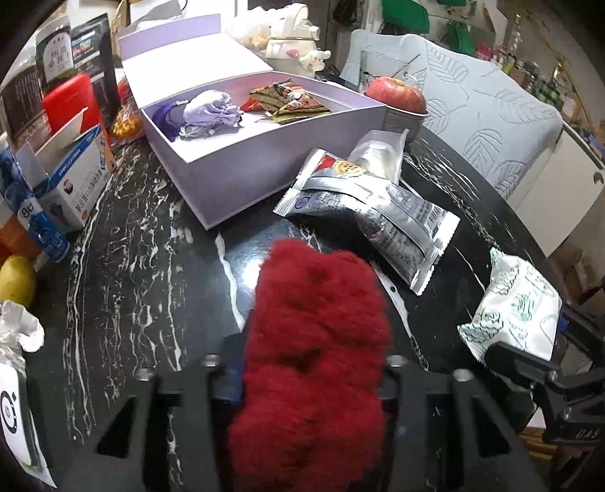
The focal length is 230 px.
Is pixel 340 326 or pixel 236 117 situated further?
pixel 236 117

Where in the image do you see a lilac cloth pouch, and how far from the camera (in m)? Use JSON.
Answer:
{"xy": [212, 110], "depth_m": 0.219}

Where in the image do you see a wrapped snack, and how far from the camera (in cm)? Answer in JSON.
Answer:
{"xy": [291, 100], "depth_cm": 23.2}

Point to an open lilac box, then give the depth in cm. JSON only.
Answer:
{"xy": [272, 159], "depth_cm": 16.1}

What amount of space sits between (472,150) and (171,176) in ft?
1.687

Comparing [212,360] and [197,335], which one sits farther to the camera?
[197,335]

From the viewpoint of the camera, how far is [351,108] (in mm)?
243

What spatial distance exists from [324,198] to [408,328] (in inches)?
3.93

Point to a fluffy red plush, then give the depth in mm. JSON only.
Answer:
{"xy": [314, 341], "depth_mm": 63}

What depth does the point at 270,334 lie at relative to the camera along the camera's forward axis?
0.209ft

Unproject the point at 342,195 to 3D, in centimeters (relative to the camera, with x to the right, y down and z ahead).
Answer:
(2.6, -3.8, 14.1)

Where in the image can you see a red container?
(70, 102)

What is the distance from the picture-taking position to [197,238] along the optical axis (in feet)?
0.519

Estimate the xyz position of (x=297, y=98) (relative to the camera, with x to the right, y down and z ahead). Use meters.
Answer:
(-0.004, -0.183, 0.226)

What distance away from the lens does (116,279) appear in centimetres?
13.3

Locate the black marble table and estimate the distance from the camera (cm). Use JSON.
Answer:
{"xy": [151, 273], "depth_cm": 13.9}

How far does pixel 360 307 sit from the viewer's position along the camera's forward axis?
7.1cm

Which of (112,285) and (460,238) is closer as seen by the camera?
(112,285)

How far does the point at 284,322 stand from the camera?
6.4 centimetres

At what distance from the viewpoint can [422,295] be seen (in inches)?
5.54

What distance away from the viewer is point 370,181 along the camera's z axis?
0.469ft

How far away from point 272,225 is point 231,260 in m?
0.041

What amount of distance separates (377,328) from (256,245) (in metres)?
0.109
